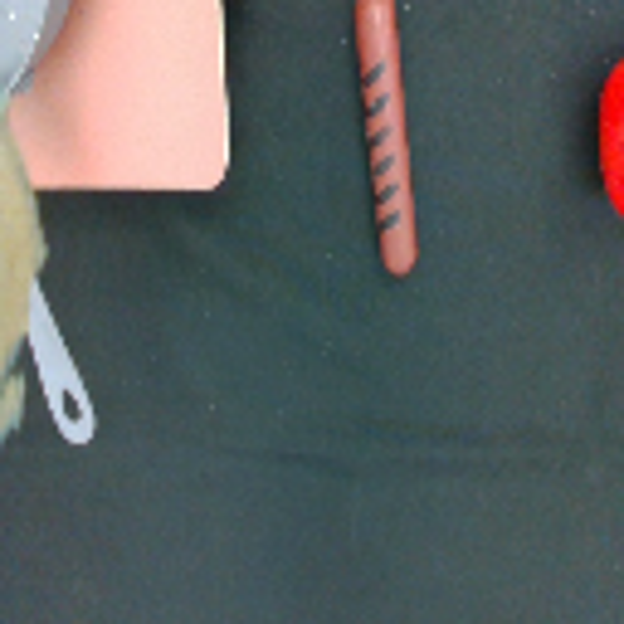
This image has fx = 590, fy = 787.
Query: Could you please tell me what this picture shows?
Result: It shows a striped, sausage-like item on a dark surface, with a pink board-like object, a pale handle and a few other items partly in view around the edges.
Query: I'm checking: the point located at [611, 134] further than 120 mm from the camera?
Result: yep
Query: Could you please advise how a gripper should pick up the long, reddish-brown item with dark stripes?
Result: Gently, across its narrow middle.
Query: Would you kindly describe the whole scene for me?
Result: A dark, slightly creased surface fills most of the view, with a reddish-brown sausage-like item marked with dark stripes near the top. At the left are a pink board-like object with a rounded corner, part of a grey item, a tan object with an uneven edge and a pale handle with a hole in it. A bright red rounded object is partly visible at the right edge.
